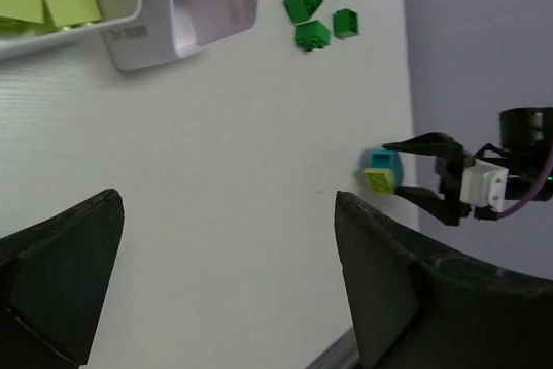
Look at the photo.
Q: Tell me how wide the dark green lego at <312, 34> is.
A: ~4.3 cm.
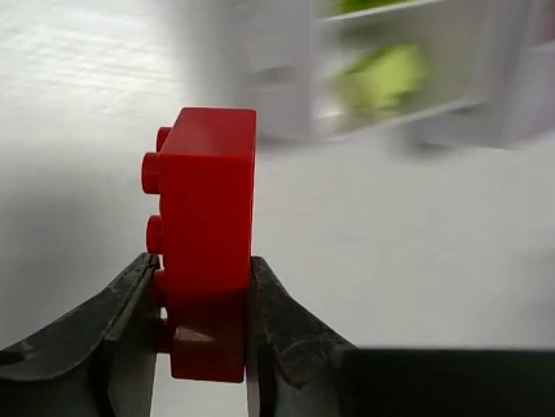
Q: Tell me how wide the red lego at <199, 166> is.
A: ~2.4 cm.
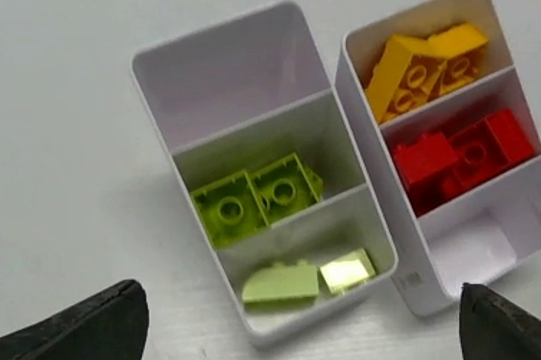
Q: Tell me how wide the white container at <477, 237> is.
A: ~10.3 cm.
